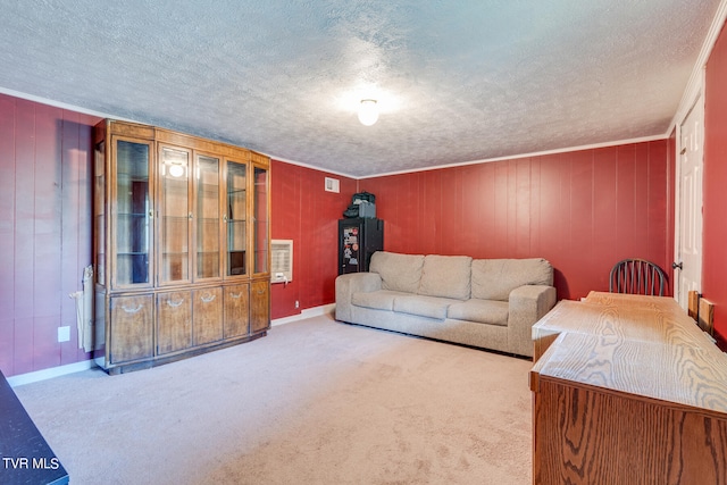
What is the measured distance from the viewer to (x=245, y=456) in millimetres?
1826

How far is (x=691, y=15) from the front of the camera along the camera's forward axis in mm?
1650

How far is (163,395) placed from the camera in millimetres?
2527

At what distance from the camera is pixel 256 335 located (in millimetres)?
3969

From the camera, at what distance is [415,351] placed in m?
3.52

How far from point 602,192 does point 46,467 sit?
15.6 feet

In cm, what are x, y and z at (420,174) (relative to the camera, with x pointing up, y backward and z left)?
(104, -523, -88)

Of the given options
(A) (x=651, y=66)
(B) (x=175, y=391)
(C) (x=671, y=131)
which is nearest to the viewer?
(A) (x=651, y=66)

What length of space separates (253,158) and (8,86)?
6.40ft

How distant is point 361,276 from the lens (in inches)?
189

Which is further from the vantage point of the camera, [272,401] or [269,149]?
[269,149]

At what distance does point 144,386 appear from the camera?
268 cm

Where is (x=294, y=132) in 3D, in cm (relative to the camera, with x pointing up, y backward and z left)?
(114, -353, 71)

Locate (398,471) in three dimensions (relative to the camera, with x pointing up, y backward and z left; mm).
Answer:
(-1146, -1705, -173)

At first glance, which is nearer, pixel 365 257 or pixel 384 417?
pixel 384 417

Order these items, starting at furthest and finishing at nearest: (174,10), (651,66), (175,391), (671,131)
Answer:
(671,131) → (175,391) → (651,66) → (174,10)

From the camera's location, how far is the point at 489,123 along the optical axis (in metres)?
3.21

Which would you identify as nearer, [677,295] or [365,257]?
[677,295]

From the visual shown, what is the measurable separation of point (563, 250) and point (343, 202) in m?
3.26

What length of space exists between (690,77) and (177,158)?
4.10 metres

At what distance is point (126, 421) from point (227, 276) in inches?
65.7

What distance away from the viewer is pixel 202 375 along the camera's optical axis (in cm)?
292

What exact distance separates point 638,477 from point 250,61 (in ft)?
8.26
